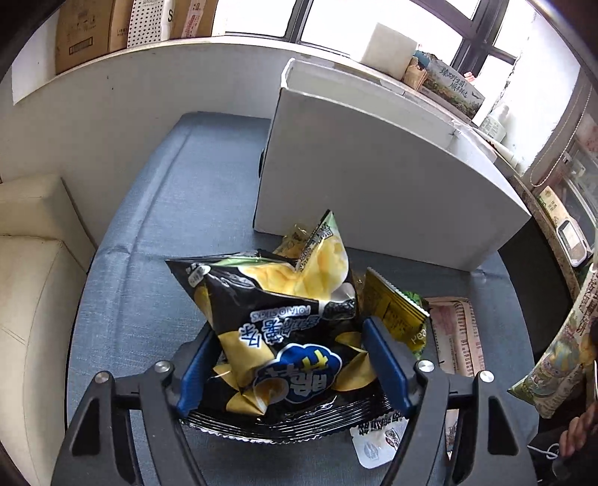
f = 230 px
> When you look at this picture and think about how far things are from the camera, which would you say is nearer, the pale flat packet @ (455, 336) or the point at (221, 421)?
The point at (221, 421)
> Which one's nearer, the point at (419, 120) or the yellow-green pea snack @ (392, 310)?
The yellow-green pea snack @ (392, 310)
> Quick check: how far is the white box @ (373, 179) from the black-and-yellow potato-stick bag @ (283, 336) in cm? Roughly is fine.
Approximately 12cm
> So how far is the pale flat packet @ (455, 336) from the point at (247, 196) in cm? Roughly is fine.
Approximately 23cm
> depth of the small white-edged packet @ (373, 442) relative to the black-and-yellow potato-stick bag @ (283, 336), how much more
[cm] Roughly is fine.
Approximately 2cm
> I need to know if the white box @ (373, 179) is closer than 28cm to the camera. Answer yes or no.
Yes
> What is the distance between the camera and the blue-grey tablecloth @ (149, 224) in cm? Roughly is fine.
Approximately 17cm
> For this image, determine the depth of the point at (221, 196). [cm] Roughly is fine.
Approximately 20cm
